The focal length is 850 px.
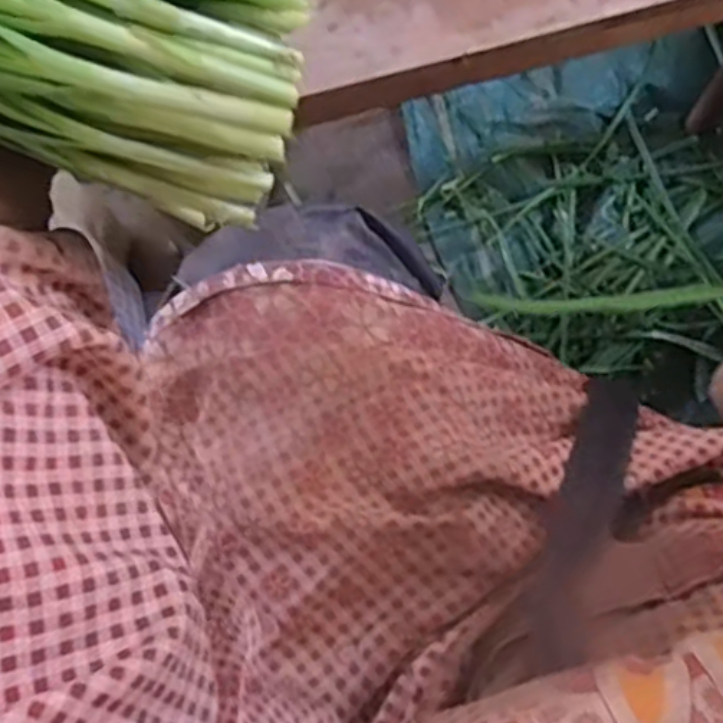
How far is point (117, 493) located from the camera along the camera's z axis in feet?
1.051

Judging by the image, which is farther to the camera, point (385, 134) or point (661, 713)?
point (385, 134)

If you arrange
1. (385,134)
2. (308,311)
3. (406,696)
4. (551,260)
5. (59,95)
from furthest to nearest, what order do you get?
(385,134) > (551,260) > (308,311) > (406,696) > (59,95)

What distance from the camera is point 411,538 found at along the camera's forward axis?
0.414 m

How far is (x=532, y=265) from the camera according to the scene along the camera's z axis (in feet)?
2.630

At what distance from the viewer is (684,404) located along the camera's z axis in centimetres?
74.9

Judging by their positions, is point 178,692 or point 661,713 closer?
point 661,713

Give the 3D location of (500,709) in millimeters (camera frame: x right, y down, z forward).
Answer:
(44, 107, 273)

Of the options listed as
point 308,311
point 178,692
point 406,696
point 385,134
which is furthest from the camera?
point 385,134

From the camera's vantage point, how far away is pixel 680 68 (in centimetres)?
82.2

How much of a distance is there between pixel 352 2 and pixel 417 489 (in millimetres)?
275

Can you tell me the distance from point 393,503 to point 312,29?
262 mm

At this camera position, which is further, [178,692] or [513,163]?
[513,163]

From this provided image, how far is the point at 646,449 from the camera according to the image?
45.4cm

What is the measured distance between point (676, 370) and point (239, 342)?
19.17 inches

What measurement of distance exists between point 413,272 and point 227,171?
23.5cm

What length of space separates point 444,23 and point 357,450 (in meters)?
0.242

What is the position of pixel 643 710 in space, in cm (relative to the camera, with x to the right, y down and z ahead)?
(8.4, 10.3, 25.9)

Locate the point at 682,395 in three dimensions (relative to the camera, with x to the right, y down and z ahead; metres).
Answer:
(0.290, 0.030, 0.756)

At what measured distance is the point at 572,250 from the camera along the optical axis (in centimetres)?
78.8

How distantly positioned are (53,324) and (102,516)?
74 mm

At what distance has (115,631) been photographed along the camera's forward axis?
0.299 meters

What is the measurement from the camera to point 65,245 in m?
0.309
